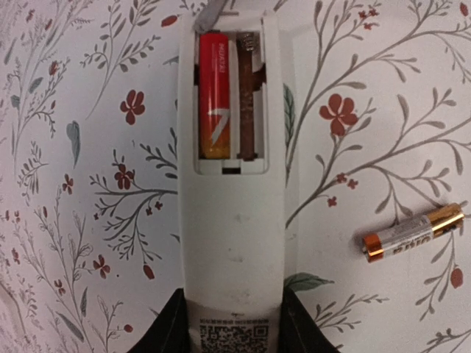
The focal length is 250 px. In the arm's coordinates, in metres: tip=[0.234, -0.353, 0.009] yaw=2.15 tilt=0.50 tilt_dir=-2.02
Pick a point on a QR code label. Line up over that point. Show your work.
QR code label: at (231, 336)
Where the gripper would land: (239, 290)
Error right in the picture ≈ 0.004 m
Error up in the picture ≈ -0.007 m
Picture right, in the arm's axes = (cos(yaw), sin(yaw)) = (cos(2.15), sin(2.15)) = (-0.547, 0.837)
Picture up, in the arm's axes = (-sin(yaw), cos(yaw)) = (-0.837, -0.547)
Move = error right * picture right + error up * picture up = 0.004 * (-0.547, 0.837) + (-0.007) * (-0.837, -0.547) = (0.004, 0.007) m
Target = tip + move = (0.234, -0.353) + (0.004, 0.007) = (0.238, -0.346) m
Length of the move = sqrt(0.004^2 + 0.007^2) = 0.008 m
Lined up already (within 0.02 m)? 0.008 < 0.02, so yes
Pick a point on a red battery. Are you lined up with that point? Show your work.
Red battery: at (215, 93)
Where the gripper would land: (239, 290)
Error right in the picture ≈ -0.001 m
Error up in the picture ≈ 0.078 m
Picture right, in the arm's axes = (cos(yaw), sin(yaw)) = (cos(2.15), sin(2.15)) = (-0.547, 0.837)
Picture up, in the arm's axes = (-sin(yaw), cos(yaw)) = (-0.837, -0.547)
Move = error right * picture right + error up * picture up = -0.001 * (-0.547, 0.837) + 0.078 * (-0.837, -0.547) = (-0.065, -0.044) m
Target = tip + move = (0.234, -0.353) + (-0.065, -0.044) = (0.169, -0.397) m
Length of the move = sqrt((-0.065)^2 + (-0.044)^2) = 0.078 m
Lined up (within 0.02 m)? 0.078 >= 0.02, so no
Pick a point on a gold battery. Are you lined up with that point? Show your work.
Gold battery: at (416, 231)
Where the gripper would land: (239, 290)
Error right in the picture ≈ 0.069 m
Error up in the picture ≈ 0.031 m
Picture right, in the arm's axes = (cos(yaw), sin(yaw)) = (cos(2.15), sin(2.15)) = (-0.547, 0.837)
Picture up, in the arm's axes = (-sin(yaw), cos(yaw)) = (-0.837, -0.547)
Move = error right * picture right + error up * picture up = 0.069 * (-0.547, 0.837) + 0.031 * (-0.837, -0.547) = (-0.064, 0.041) m
Target = tip + move = (0.234, -0.353) + (-0.064, 0.041) = (0.170, -0.312) m
Length of the move = sqrt((-0.064)^2 + 0.041^2) = 0.076 m
Lined up (within 0.02 m)? 0.076 >= 0.02, so no
